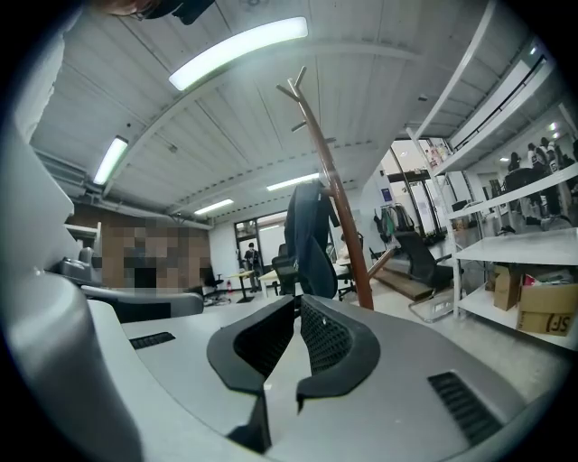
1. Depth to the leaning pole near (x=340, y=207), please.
Approx. 0.30 m
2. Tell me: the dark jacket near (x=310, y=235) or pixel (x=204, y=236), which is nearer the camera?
The dark jacket near (x=310, y=235)
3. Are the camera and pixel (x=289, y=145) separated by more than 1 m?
Yes
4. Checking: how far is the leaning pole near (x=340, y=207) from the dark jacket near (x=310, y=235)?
Approx. 0.10 m
